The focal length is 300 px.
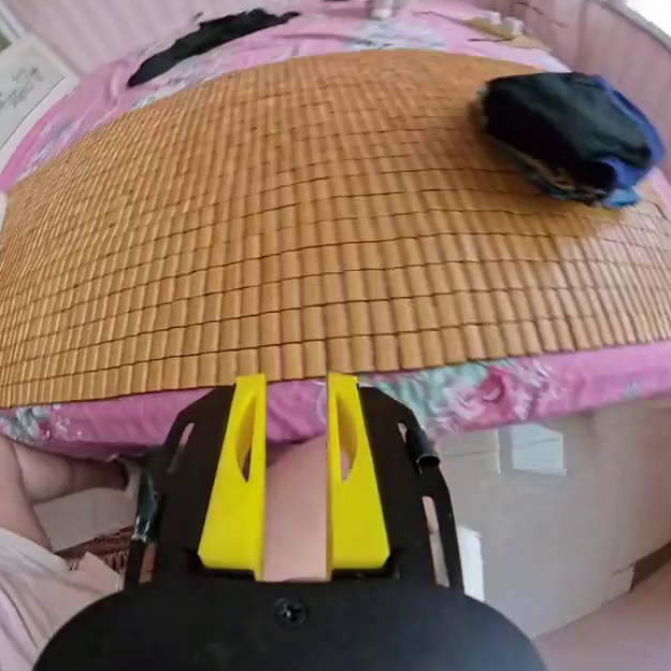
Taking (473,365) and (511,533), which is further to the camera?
(511,533)

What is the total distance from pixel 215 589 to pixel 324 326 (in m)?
0.38

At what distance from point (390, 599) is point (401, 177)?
0.57 metres

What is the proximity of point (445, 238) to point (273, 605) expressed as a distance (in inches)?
19.13

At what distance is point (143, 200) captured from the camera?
562mm

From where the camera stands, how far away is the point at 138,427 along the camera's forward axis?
1.297 feet

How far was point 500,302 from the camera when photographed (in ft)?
1.31

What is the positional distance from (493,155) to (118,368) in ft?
2.62

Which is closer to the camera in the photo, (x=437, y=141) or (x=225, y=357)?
(x=225, y=357)

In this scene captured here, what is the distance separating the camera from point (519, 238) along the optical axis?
438mm

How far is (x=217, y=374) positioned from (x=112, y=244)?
421 millimetres

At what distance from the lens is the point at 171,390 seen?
0.39 meters

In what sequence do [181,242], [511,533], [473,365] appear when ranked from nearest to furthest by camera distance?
[473,365] → [181,242] → [511,533]

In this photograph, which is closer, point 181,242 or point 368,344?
point 368,344

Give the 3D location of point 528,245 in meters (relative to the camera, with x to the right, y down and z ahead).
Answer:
(0.314, -0.151, 0.432)

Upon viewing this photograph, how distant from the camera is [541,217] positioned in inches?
17.80

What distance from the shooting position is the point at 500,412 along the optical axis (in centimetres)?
37.1

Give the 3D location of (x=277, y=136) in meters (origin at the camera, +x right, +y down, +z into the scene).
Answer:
(-0.111, -0.443, 0.585)

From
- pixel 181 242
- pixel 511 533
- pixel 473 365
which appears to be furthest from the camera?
pixel 511 533

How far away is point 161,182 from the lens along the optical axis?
22.77 inches

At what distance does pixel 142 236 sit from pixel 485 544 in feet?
4.29

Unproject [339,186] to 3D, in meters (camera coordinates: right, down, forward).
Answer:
(0.012, -0.260, 0.499)

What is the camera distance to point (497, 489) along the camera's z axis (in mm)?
874
